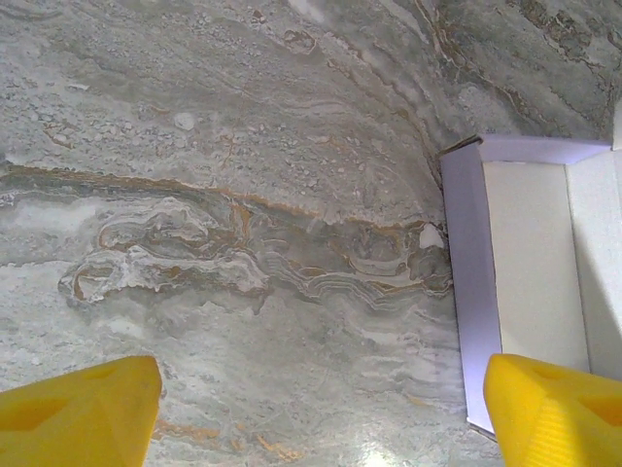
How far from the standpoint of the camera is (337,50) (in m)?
0.258

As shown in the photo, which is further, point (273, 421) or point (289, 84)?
point (289, 84)

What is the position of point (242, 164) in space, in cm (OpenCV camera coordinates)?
(-4.3, -4.1, 22.5)

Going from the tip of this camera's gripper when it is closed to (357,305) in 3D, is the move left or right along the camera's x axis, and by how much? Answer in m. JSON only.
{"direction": "right", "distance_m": 0.025}

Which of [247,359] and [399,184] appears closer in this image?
[247,359]

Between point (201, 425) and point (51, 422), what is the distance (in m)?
0.161

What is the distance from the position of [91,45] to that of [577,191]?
373 millimetres

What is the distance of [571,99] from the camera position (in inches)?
13.81

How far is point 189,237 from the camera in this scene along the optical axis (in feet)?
0.689

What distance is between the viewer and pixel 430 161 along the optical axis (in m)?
0.280

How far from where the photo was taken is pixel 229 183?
0.221 metres

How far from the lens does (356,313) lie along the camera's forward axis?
0.806 ft

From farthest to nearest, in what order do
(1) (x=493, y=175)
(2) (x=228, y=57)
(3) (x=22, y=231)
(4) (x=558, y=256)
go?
(4) (x=558, y=256) → (1) (x=493, y=175) → (2) (x=228, y=57) → (3) (x=22, y=231)

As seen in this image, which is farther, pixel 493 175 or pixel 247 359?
pixel 493 175

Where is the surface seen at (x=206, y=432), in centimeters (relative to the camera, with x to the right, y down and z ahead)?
(-5.9, 10.7, 20.5)

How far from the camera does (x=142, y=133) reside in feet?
0.674

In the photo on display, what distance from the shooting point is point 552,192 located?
329 mm

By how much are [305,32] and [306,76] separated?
30 millimetres

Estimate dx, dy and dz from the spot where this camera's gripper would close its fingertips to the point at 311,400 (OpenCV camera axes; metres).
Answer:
(-0.004, 0.065, 0.136)

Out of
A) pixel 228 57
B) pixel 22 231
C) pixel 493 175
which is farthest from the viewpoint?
pixel 493 175

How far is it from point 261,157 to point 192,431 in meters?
0.158

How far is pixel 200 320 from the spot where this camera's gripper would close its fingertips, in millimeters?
133

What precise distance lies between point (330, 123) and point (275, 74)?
4.6cm

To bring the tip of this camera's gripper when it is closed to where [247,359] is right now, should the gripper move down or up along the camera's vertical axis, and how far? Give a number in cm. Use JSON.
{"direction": "down", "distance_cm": 3.6}

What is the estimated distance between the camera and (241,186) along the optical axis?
0.735 feet

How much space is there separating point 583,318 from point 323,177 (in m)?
0.271

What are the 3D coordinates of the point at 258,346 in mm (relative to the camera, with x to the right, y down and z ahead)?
(-33, 65, 220)
